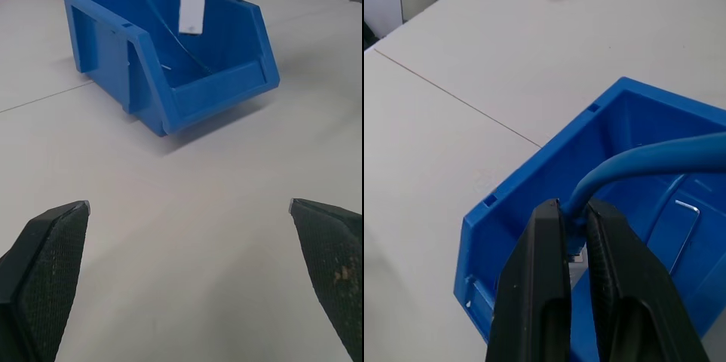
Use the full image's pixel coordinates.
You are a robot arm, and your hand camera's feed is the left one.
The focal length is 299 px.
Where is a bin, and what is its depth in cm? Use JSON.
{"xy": [211, 86], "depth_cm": 24.2}
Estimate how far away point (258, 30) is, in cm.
26.0
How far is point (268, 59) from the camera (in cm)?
26.8
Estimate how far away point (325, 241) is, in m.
0.08
